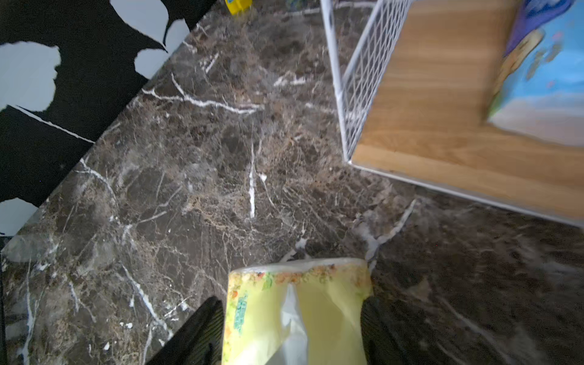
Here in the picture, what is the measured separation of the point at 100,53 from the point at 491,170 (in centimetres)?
55.2

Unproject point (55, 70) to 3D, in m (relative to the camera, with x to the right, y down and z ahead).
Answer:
(-0.376, -0.176, 0.329)

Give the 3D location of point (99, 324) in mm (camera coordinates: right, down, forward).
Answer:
(-208, 140, 224)

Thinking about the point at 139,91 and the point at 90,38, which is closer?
the point at 90,38

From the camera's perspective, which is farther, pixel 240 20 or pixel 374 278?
pixel 240 20

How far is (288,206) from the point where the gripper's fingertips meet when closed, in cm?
10.7

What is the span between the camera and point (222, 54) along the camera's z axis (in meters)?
0.335

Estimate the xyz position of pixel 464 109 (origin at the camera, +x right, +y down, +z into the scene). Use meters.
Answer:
(0.135, -0.056, 0.157)

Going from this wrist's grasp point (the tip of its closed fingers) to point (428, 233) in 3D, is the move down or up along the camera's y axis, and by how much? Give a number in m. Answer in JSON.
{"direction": "up", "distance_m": 0.019}

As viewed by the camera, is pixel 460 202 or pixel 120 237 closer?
pixel 460 202

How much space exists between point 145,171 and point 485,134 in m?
0.376

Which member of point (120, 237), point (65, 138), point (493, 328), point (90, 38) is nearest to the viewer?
point (493, 328)

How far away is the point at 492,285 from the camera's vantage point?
128 millimetres

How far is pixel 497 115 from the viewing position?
137mm

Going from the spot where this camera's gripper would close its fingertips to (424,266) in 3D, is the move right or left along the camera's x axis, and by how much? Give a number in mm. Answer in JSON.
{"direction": "right", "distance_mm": 94}

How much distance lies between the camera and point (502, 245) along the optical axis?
133 millimetres

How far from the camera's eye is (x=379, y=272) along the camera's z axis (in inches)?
5.96

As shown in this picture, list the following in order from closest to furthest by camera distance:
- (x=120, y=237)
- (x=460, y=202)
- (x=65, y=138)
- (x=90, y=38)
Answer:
(x=460, y=202), (x=120, y=237), (x=90, y=38), (x=65, y=138)

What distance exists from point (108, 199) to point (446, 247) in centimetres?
40.8

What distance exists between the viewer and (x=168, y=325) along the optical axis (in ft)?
0.641

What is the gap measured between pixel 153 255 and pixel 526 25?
0.373 meters

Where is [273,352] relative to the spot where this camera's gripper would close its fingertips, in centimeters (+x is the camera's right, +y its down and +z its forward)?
(-0.8, 2.1, 0.1)

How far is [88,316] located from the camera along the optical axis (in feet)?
0.763

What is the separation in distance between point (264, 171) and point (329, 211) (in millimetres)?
83

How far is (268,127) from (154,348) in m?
0.236

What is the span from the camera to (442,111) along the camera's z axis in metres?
0.162

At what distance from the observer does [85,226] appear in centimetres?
29.6
